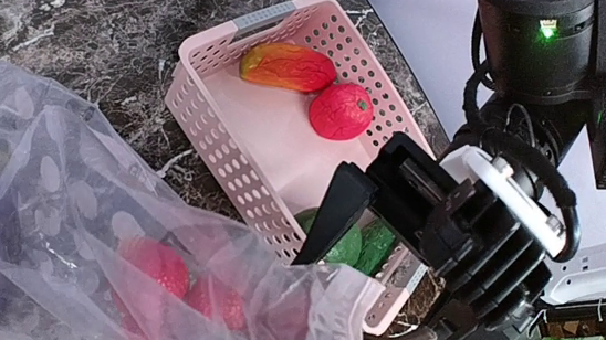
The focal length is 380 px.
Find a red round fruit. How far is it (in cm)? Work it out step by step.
Pixel: (340, 110)
Endpoints: (309, 112), (373, 112)
Size in pixels = 373 - 309 = 64 px
Physical size: about 7.0 cm
Distance = focal length * physical size / size in pixels = 380 * 7.0 / 64 = 41.6 cm
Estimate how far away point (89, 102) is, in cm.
30.3
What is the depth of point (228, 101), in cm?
37.6
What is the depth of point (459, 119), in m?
0.623
